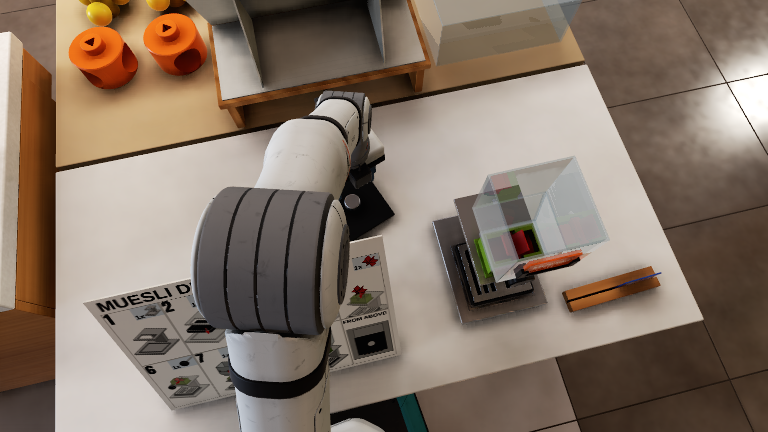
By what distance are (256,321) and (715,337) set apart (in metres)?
1.879

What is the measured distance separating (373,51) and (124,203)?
1.983ft

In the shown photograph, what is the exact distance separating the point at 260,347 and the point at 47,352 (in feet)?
3.967

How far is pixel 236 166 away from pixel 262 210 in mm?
759

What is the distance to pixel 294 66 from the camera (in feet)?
3.205

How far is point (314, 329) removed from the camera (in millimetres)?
306

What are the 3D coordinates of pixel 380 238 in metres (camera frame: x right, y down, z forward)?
(-0.005, 0.032, 0.684)

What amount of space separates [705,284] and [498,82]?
124.4 cm

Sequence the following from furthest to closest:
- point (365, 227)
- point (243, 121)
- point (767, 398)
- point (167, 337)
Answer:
point (767, 398) → point (243, 121) → point (365, 227) → point (167, 337)

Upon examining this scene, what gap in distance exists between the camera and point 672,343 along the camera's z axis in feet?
5.446

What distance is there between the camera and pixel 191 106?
1065 mm

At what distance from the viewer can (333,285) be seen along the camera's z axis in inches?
11.85

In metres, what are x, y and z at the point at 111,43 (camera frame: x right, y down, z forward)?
(-0.593, -0.375, 1.036)

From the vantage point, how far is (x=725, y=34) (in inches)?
83.25

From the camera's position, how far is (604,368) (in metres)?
1.632

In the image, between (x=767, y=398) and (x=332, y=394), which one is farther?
(x=767, y=398)

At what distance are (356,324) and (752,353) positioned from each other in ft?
5.250

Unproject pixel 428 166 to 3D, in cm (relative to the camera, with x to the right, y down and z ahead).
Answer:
(9.5, -10.5, 101.2)

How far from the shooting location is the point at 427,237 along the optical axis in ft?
3.144

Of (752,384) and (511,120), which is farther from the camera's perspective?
(752,384)

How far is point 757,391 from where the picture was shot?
1.606 metres

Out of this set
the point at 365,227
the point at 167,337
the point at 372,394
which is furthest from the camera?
the point at 365,227

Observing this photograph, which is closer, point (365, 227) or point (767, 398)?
point (365, 227)
